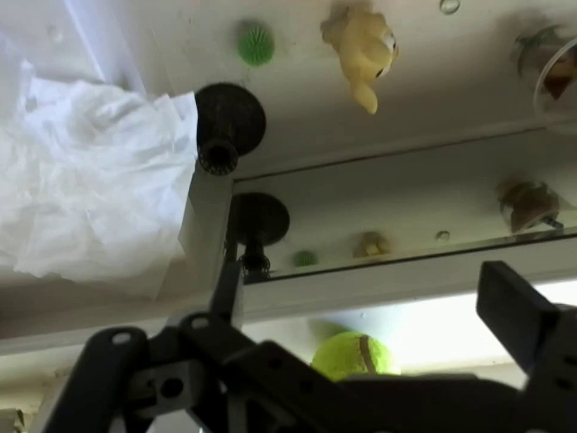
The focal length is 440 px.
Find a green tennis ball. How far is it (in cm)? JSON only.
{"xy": [353, 353], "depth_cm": 30.0}
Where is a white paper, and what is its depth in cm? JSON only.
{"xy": [51, 161], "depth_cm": 31.1}
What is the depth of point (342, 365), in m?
0.294
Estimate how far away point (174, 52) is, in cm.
49.6
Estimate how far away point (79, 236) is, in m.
0.360
